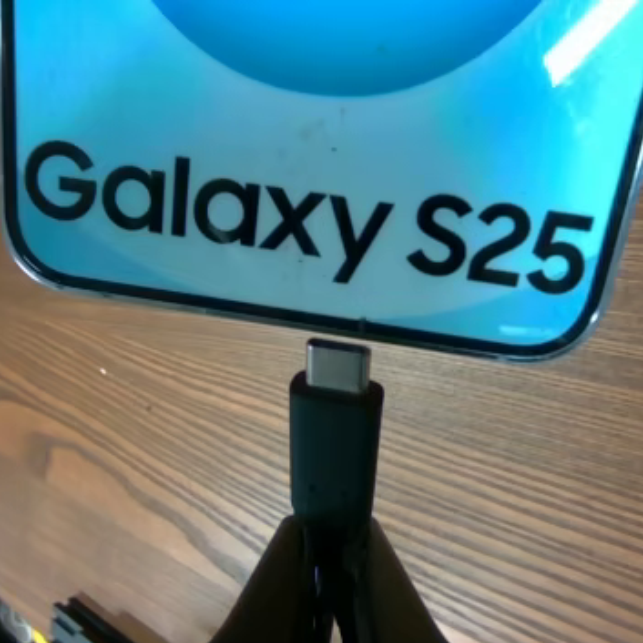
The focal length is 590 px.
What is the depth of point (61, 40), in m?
0.063
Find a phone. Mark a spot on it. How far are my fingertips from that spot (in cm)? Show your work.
Where the fingertips would meet: pixel (330, 543), depth ≈ 9.5 cm
Phone: pixel (347, 166), depth ≈ 6.3 cm
Ahead = object depth − fingertip depth = 6.3 − 9.5 = -3.2 cm
Right of the fingertips ≈ 0.2 cm
Down from the fingertips ≈ -5.2 cm
Straight-line distance = √(ahead² + right² + down²) = √((-3.2)² + 0.2² + (-5.2)²) = 6.1 cm
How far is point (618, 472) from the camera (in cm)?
26.2
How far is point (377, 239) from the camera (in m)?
0.065
